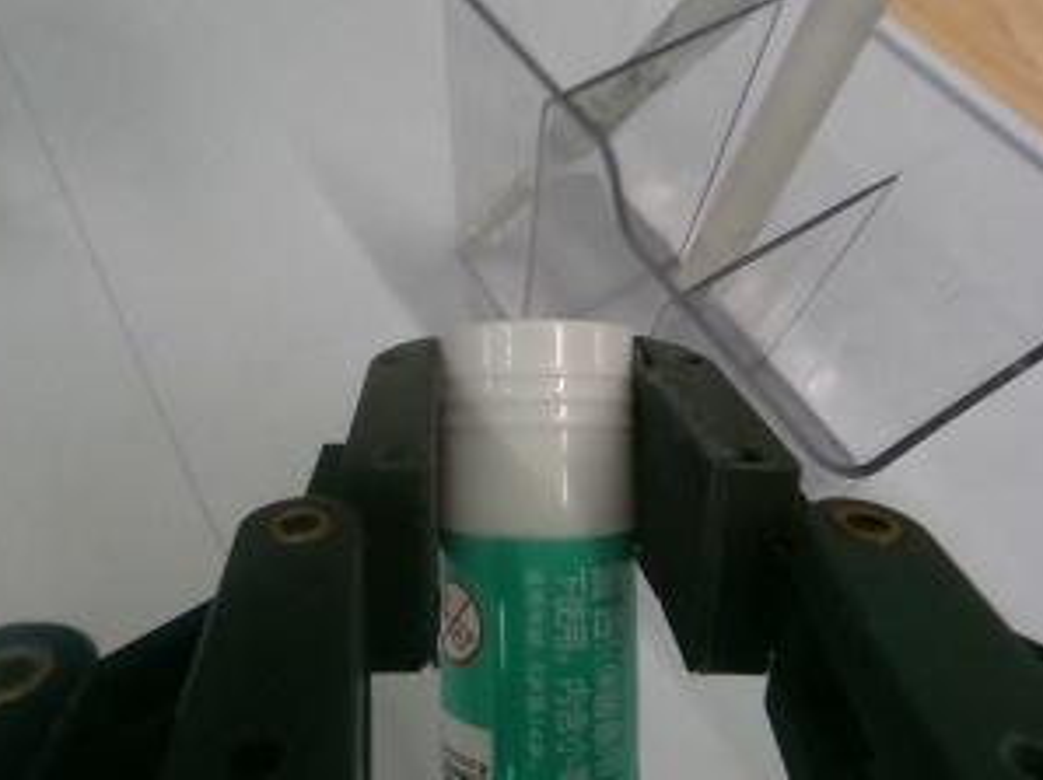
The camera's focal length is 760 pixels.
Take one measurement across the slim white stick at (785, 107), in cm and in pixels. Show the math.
True size ≈ 1.1 cm
Opposite edges: (766, 97), (816, 124)
Apparent size = √((816 - 766)² + (124 - 97)²) = 57 px
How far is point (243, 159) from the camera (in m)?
0.263
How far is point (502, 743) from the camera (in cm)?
7.1
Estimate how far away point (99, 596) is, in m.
0.196
